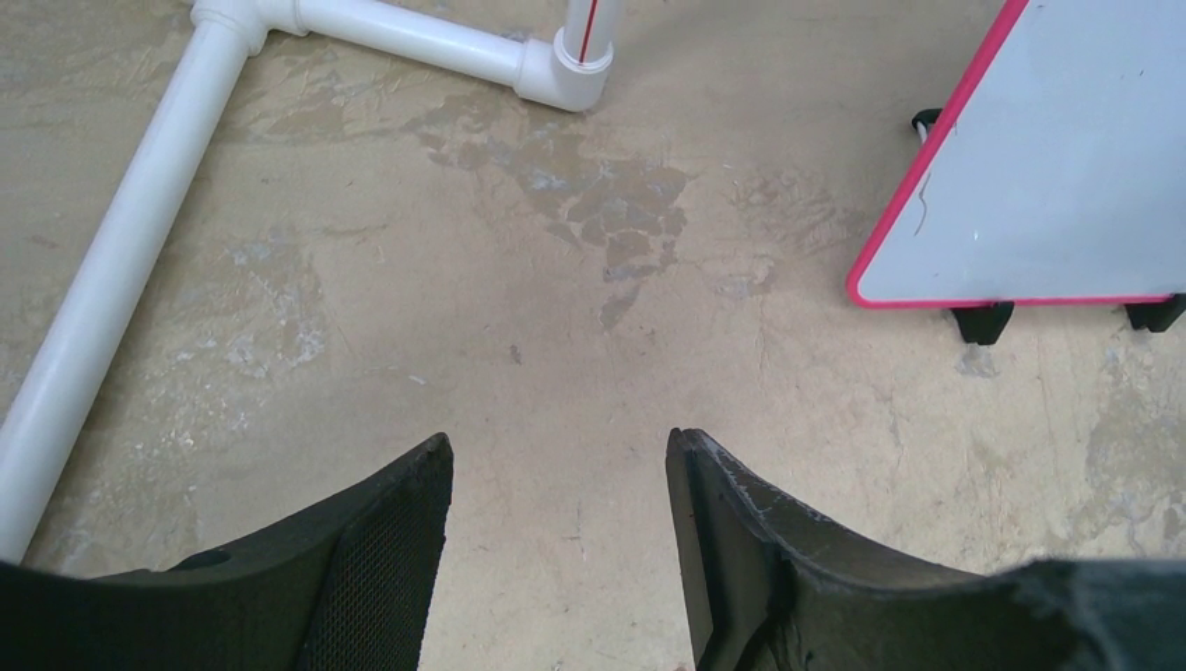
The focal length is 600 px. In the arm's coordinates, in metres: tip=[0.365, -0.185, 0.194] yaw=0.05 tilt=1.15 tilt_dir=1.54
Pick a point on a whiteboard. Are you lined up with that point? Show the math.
Whiteboard: at (1035, 215)
Spot straight below the gripper: (521, 484)
Error right in the image ≈ 0.264 m
Error up in the image ≈ 0.141 m
Image right, in the arm's axes = (cos(yaw), sin(yaw)) = (cos(0.05), sin(0.05)) = (0.999, 0.050)
Image up, in the arm's axes = (-sin(yaw), cos(yaw)) = (-0.050, 0.999)
Move = error right × image right + error up × image up = 0.264 × (0.999, 0.050) + 0.141 × (-0.050, 0.999) = (0.257, 0.154) m
Target = tip + move = (0.365, -0.185) + (0.257, 0.154) = (0.622, -0.031) m
Distance to move = √(0.257² + 0.154²) = 0.300 m
Lined up (within 0.02 m)? 0.300 ≥ 0.02, so no
